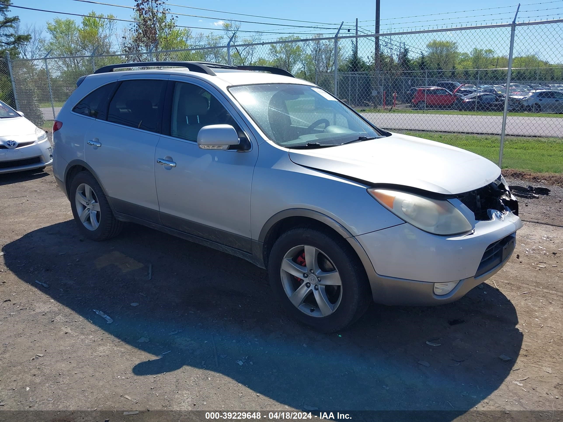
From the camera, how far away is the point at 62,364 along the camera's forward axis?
10.6 feet

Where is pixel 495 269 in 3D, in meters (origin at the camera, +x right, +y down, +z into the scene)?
(1.55, 0.43, 3.38)

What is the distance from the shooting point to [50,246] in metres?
5.38

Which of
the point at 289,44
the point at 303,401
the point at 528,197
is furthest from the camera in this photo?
the point at 289,44

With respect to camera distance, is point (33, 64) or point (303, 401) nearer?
point (303, 401)

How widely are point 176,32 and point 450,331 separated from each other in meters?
24.0

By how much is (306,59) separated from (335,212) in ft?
29.0

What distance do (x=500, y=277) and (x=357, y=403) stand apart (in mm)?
2388

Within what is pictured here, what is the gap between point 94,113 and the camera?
5.18 metres

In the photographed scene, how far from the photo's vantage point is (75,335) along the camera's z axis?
3576mm

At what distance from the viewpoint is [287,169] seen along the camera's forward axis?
3516mm

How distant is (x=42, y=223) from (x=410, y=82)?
10352 millimetres

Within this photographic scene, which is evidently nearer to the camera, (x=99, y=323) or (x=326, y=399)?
(x=326, y=399)

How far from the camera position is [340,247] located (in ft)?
10.7

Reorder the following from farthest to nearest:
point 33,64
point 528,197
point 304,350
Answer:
point 33,64
point 528,197
point 304,350

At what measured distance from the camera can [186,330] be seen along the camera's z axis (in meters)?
3.62

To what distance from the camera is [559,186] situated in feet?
24.3

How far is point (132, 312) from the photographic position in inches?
154

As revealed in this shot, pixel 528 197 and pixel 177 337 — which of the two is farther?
pixel 528 197

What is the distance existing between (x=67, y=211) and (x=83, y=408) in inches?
183

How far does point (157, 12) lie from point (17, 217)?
14543 mm

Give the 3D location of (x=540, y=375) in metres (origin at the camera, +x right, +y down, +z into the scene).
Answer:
(1.70, 1.08, 3.05)

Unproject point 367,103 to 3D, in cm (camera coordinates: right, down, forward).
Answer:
(272, -338, 1462)
